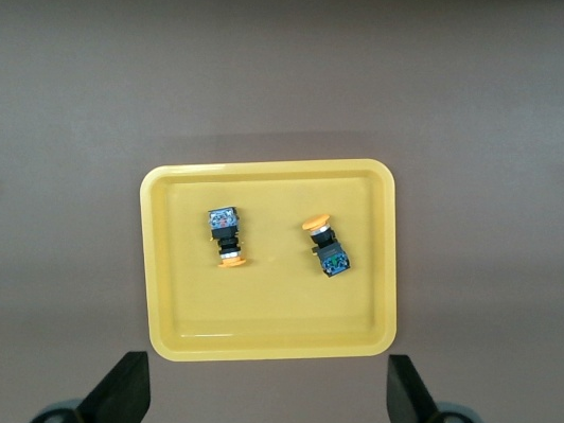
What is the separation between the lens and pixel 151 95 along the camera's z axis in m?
0.566

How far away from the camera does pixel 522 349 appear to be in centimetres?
55.9

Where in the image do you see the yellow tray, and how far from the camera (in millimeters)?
(275,311), 576 millimeters

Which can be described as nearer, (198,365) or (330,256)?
(330,256)

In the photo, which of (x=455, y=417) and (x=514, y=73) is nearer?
(x=455, y=417)

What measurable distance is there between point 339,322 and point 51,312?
1.347 ft

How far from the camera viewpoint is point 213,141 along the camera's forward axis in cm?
56.5

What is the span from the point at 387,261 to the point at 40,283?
0.486m

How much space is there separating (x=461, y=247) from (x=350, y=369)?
232 mm

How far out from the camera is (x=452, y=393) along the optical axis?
1.865 ft

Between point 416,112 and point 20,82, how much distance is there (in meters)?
0.541

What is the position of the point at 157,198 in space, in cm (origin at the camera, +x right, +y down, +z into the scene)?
(-16.7, -1.7, 55.8)

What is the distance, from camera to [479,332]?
561 mm

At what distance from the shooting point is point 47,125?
576 mm

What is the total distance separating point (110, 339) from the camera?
1.941 feet

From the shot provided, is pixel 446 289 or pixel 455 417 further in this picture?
pixel 446 289

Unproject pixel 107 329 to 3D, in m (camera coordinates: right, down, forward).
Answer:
(-0.248, 0.168, 0.591)

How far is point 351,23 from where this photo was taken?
1.787 ft
